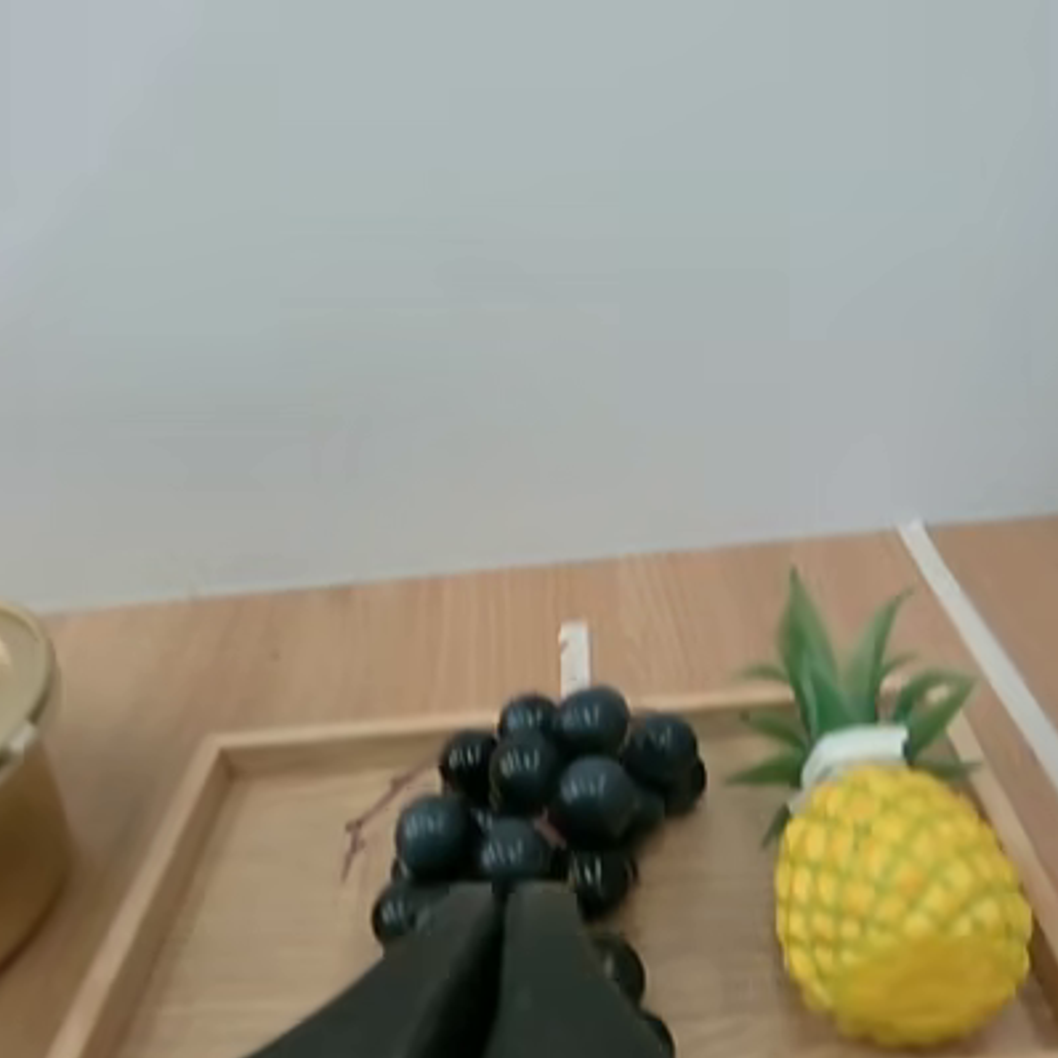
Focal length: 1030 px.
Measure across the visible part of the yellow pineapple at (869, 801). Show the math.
True size ~ 11.6 cm
Edges: (826, 630), (931, 1042)
Size in pixels = sqrt((931 - 826)**2 + (1042 - 630)**2) = 425 px
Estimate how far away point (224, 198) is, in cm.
40.3
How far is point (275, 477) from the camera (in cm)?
46.9
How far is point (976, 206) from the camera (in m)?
0.42
